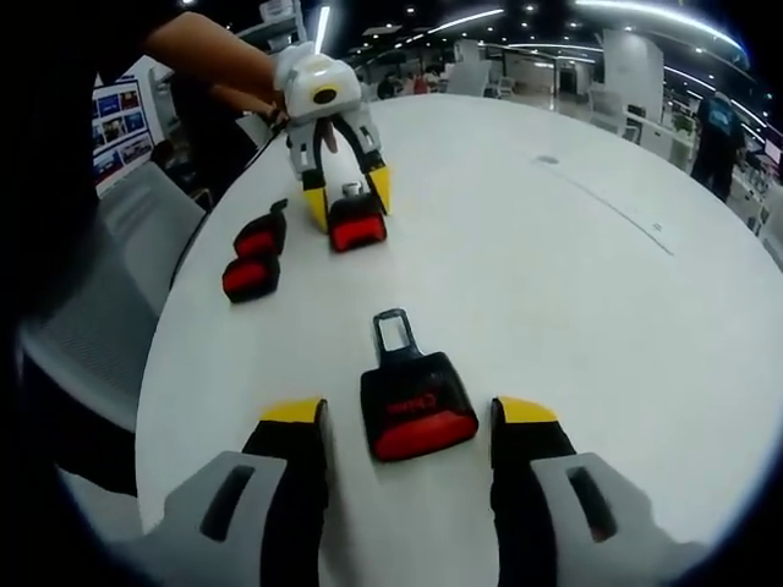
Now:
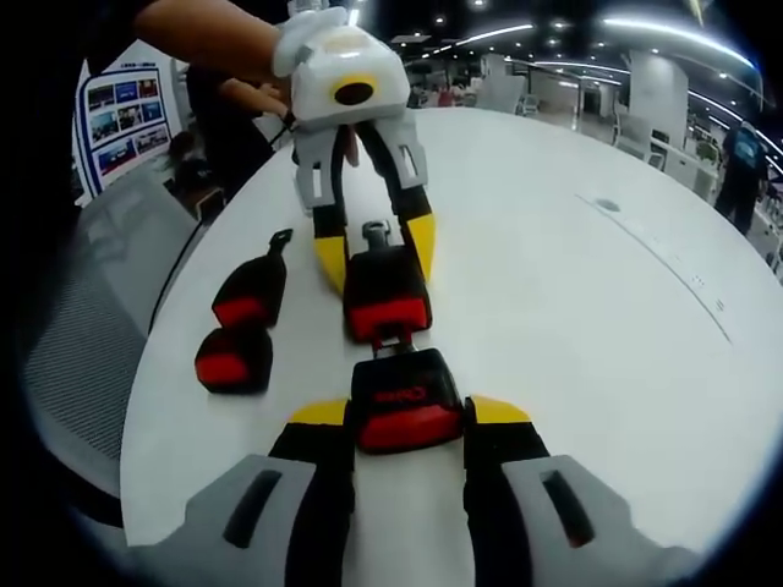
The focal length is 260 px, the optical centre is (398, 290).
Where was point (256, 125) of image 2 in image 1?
[240, 125]
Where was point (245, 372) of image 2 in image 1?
[263, 273]
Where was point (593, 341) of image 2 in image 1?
[512, 241]
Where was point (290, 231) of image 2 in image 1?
[286, 200]
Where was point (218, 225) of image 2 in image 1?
[220, 209]
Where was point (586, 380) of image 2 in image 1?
[504, 262]
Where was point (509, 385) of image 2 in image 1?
[442, 264]
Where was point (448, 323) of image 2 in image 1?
[401, 236]
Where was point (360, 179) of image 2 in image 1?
[339, 160]
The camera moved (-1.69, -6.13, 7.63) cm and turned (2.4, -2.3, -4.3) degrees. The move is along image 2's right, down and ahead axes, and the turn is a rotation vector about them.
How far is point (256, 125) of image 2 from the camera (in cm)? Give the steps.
In image 1: (240, 125)
Lens distortion: too large to triangulate
Estimated depth ~ 85.7 cm
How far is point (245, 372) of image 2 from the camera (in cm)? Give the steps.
In image 1: (263, 273)
Lens distortion: too large to triangulate
Estimated depth ~ 12.7 cm
